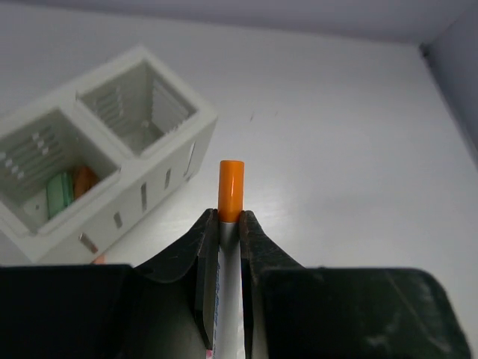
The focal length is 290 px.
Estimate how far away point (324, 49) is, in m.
0.586
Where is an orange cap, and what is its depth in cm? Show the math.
Pixel: (231, 171)
Edges: (229, 222), (232, 161)
Size in pixels = √((232 − 229)² + (222 − 161)²) = 61 px
Physical size ≈ 2.9 cm
Depth = focal length × physical size ÷ size in pixels = 290 × 2.9 ÷ 61 = 13.8 cm
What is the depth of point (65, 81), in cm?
38.9
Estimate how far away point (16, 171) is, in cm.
25.1
